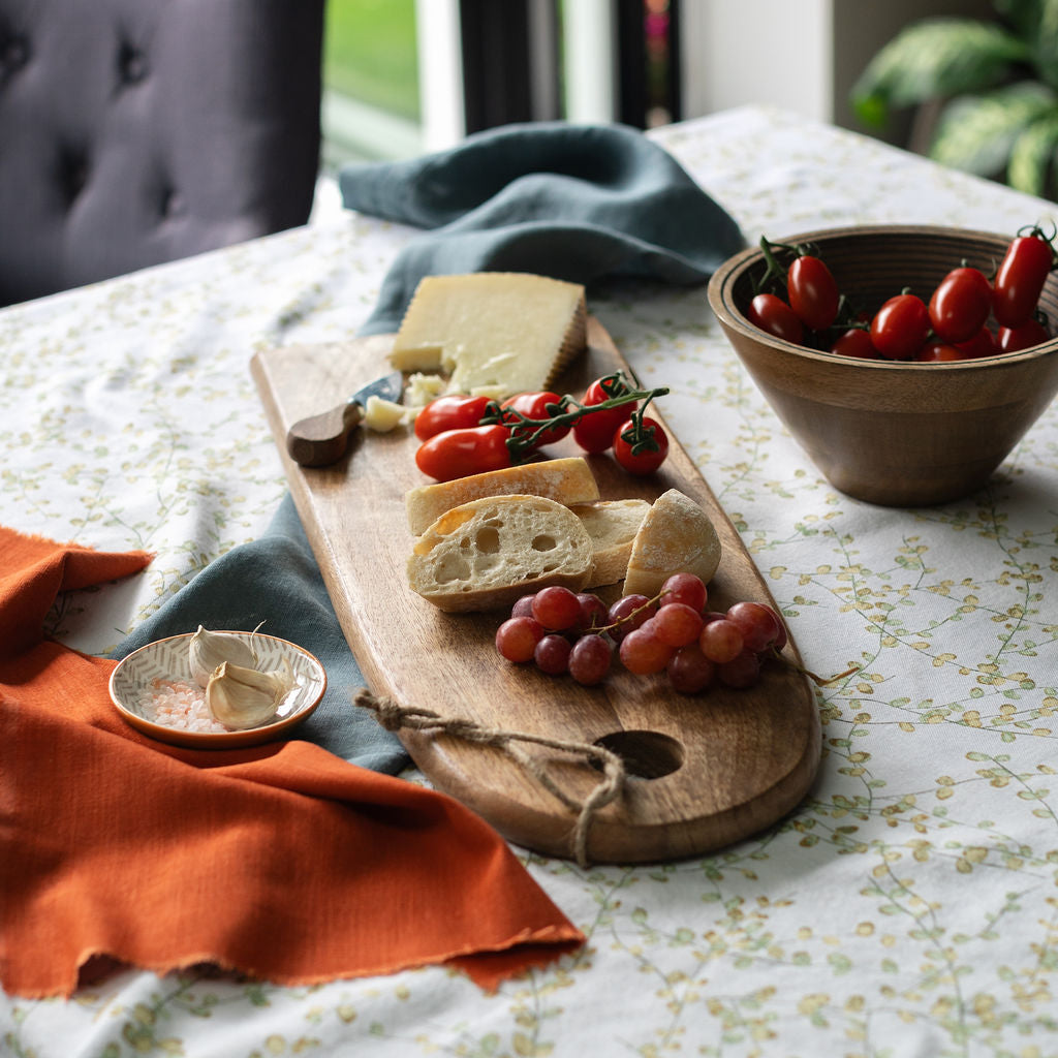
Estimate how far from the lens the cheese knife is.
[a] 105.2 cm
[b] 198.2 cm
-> a
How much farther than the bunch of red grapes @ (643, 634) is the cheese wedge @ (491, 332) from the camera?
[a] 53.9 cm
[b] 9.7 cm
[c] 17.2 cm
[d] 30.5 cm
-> d
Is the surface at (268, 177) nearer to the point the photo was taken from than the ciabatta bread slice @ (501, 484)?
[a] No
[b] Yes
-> a
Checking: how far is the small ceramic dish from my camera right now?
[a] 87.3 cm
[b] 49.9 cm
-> a
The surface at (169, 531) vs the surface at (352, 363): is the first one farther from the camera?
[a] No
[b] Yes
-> a
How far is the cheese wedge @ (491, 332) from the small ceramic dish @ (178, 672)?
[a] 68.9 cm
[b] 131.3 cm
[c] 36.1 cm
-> c
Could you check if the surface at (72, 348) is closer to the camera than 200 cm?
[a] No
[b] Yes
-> b
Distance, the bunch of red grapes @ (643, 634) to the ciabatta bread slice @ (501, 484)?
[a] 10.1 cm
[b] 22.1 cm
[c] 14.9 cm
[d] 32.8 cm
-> c
